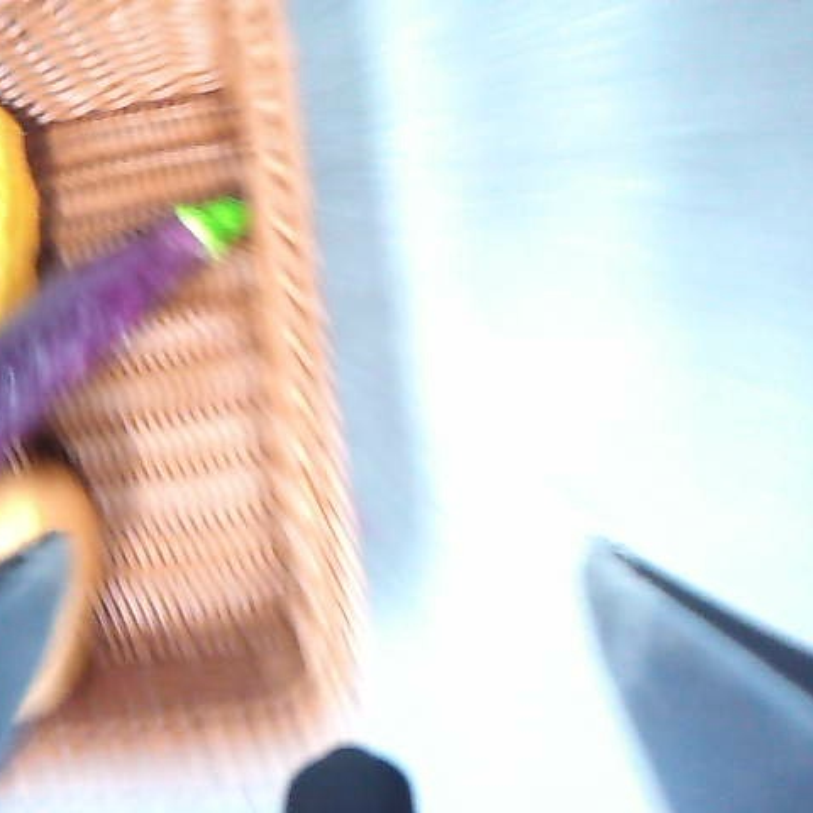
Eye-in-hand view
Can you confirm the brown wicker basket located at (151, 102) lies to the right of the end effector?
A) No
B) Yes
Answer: A) No
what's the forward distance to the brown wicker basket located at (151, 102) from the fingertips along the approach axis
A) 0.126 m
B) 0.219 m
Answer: B) 0.219 m
